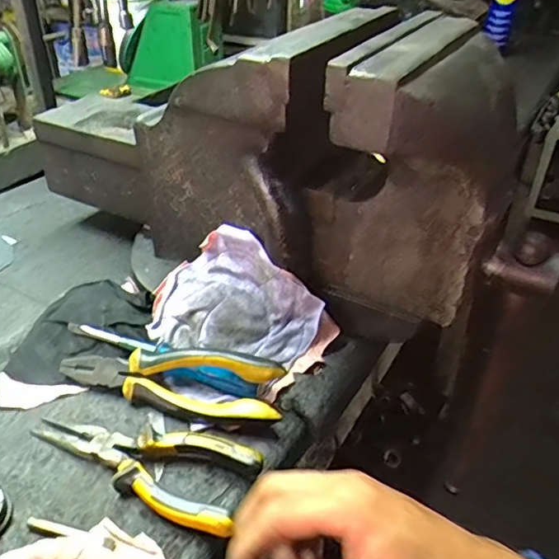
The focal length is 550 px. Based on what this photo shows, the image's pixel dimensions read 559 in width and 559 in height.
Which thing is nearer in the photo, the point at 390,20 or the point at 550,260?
the point at 550,260

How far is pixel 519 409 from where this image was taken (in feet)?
5.201

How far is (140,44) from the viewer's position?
4.400 feet

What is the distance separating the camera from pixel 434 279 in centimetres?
46.5

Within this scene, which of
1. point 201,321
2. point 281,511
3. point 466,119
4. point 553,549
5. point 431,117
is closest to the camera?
point 281,511

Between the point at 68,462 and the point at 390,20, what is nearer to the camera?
the point at 68,462

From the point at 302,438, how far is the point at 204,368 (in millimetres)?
106

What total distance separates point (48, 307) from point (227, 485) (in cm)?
30.1

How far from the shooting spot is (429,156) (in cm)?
38.5

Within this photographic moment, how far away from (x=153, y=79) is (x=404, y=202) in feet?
3.625

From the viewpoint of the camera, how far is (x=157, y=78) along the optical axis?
135.6cm

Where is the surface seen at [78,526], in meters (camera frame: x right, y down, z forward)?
(-0.145, 0.178, 0.385)

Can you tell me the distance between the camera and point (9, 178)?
2.686 feet

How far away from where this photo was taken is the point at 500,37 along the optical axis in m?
1.455

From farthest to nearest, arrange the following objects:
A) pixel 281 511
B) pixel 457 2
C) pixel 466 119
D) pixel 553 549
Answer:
pixel 457 2 → pixel 553 549 → pixel 466 119 → pixel 281 511

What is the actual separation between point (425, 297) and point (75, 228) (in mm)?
490

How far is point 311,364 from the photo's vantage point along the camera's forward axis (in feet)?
1.675

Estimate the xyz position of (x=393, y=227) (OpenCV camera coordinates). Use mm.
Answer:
(94, -43, 457)

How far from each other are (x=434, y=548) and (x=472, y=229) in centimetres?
23.7

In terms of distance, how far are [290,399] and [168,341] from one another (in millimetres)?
129

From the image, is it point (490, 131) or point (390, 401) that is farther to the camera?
point (390, 401)

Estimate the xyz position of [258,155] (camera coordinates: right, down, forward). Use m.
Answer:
(-0.018, -0.104, 0.460)

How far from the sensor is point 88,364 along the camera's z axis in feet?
1.590
